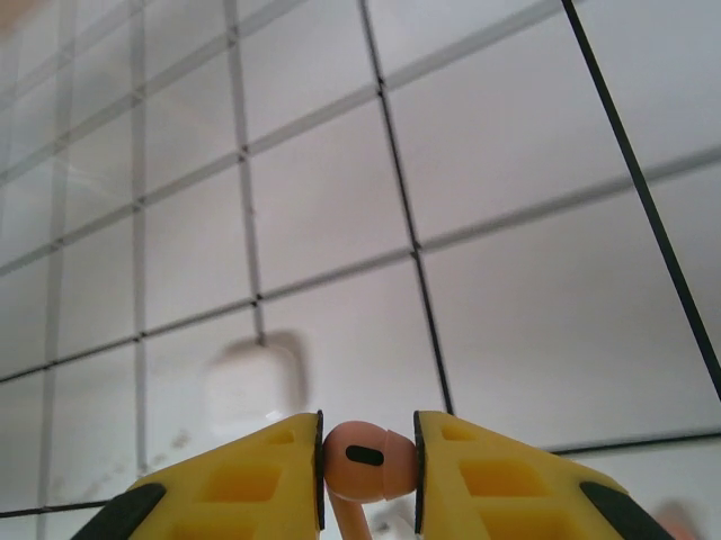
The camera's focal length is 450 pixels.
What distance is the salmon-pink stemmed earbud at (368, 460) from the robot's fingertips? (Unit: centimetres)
0.9

